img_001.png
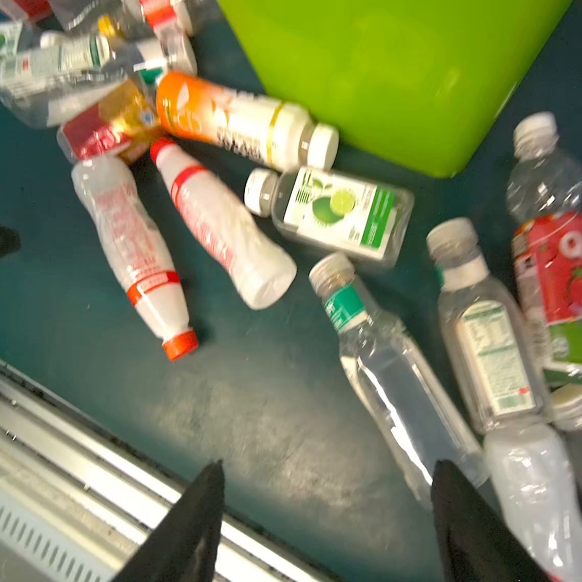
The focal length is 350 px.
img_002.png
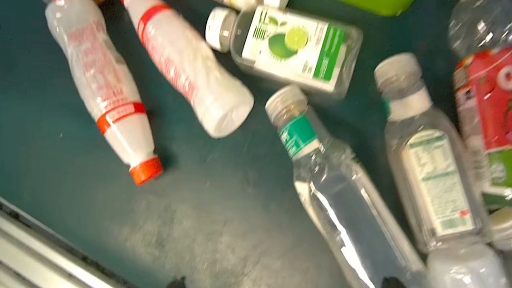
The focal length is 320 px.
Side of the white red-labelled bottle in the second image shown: left.
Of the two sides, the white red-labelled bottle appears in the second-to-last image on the left.
